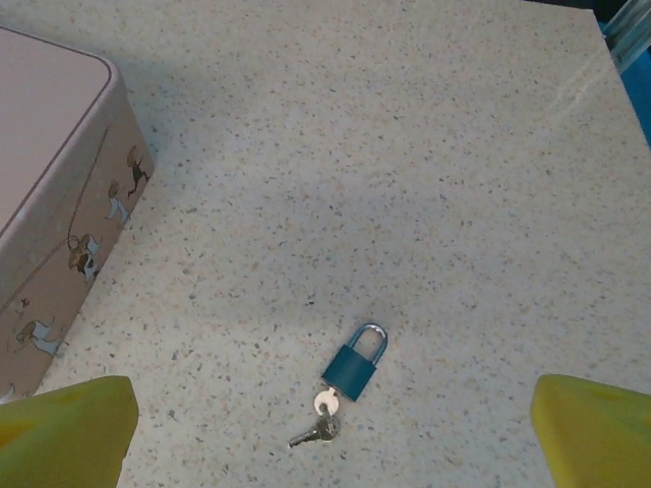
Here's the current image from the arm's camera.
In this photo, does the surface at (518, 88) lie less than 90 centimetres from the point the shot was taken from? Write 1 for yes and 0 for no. 1
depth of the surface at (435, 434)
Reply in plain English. The surface at (435, 434) sits 23.6 centimetres from the camera.
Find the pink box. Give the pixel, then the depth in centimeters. (51, 234), 18.9 centimetres
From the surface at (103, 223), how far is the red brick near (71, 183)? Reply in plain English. I can't answer that: there isn't a red brick in the photo.
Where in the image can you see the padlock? (355, 367)
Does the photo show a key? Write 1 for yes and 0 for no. 1
